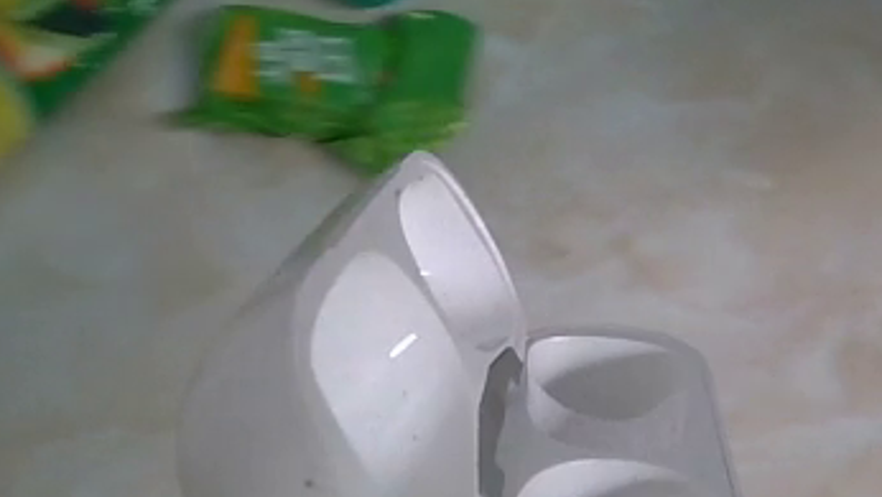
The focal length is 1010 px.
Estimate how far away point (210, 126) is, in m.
0.28
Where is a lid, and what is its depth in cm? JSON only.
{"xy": [337, 462], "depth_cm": 5.3}
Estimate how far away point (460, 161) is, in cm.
29.8
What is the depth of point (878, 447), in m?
0.28
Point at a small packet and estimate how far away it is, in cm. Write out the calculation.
Location: (360, 87)
Edge pixels: (202, 63), (465, 101)
Size in the image = sqrt((465 - 202)**2 + (101 - 63)**2) = 266 px
Actual size ~ 7.5 cm
Depth = focal length * actual size / size in the image = 1010 * 7.5 / 266 = 28.5 cm
